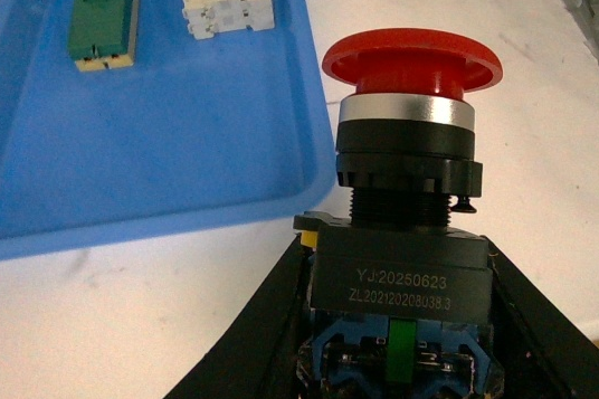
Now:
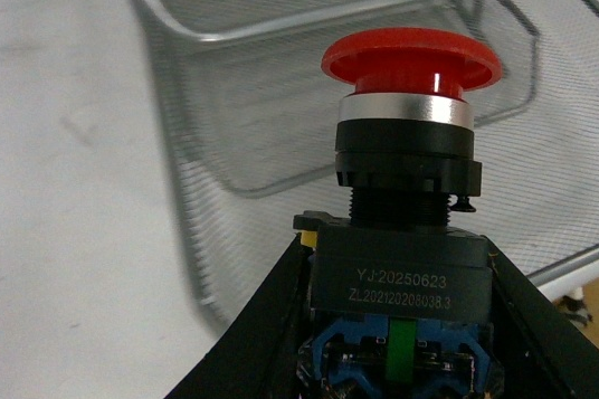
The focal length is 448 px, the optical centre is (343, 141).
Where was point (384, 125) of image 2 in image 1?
moved
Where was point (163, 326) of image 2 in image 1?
hidden
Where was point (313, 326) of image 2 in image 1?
on the gripper
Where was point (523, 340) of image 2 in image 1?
on the gripper
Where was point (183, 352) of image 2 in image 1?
hidden
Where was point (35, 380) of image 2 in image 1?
hidden
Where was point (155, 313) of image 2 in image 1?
hidden
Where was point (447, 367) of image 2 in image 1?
on the gripper
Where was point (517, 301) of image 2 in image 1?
on the gripper
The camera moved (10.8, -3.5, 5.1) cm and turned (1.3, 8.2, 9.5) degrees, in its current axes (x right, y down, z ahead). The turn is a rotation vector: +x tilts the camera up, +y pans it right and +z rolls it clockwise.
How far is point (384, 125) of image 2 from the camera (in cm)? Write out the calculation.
Match in image 1: it moved, so can't triangulate
Estimated depth ≈ 8.2 cm
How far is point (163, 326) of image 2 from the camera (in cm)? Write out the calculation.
Match in image 1: hidden, so can't triangulate
Estimated depth ≈ 25.4 cm
